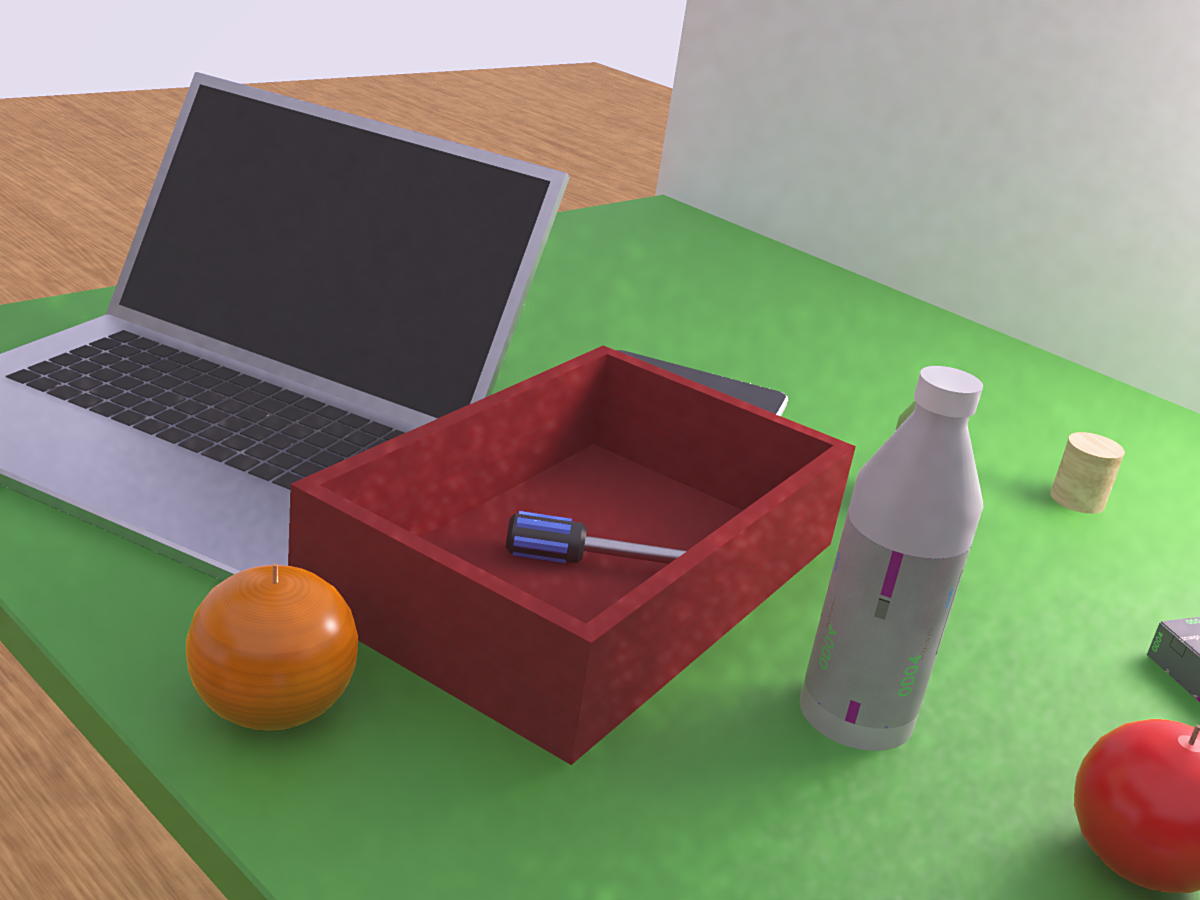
Can you tell how far the surface at [33, 368] is from the camera?
92.1cm

Distance of the laptop near [274, 322] from the lens?
97.3cm

Estimate the camera's range to the screwdriver near [571, 541].
79.6cm

How much distance separates the camera from the cylinder near [1087, 472]?
96.1cm

camera to the bottle near [897, 571] distance pls
64.5cm

From the camera, how far is the surface at [333, 93]?
550.3cm

Under 200cm from the camera, the surface at [379, 258]?
yes

